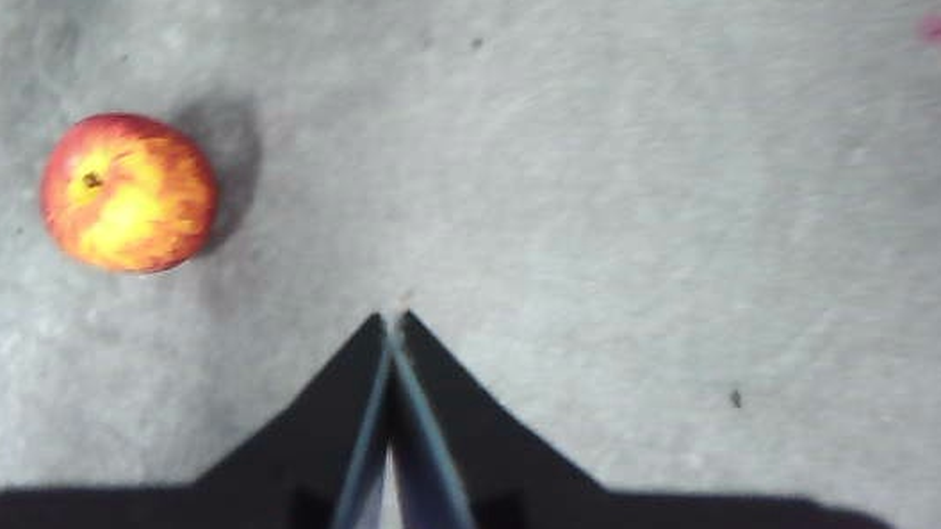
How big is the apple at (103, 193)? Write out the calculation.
Real span ≈ 7.7 cm
Edges: (41, 193), (216, 193)
Apparent span = 216 − 41 = 175 px
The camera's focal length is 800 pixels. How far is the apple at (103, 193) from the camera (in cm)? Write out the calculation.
Depth = focal length × real span ÷ apparent span = 800 × 7.7 ÷ 175 = 35.2 cm
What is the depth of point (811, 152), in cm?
26.3
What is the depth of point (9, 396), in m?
0.455
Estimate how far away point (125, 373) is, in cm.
41.1
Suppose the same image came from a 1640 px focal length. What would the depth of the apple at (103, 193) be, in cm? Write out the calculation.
Depth = focal length × real span ÷ apparent span = 1640 × 7.7 ÷ 175 = 72.2 cm
